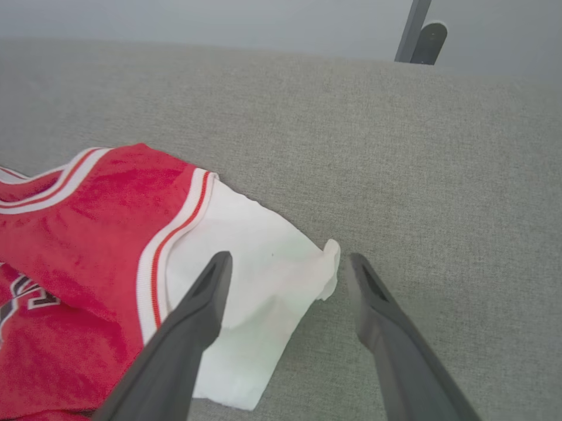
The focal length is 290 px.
Am I right that the point at [157, 242] is closer to the camera than the wheel located at [432, 41], or not?
Yes
Measure how far the wheel located at [432, 41] and the point at [95, 340] are from each other. I need it in millimeters. A rough figure will do.
630
distance the point at [157, 242] and the point at [477, 59]
I need it in millimeters. A rough figure will do.
623
Along the viewing direction, how far away is the point at [202, 173], in millimeters? A rough figure will do.
214
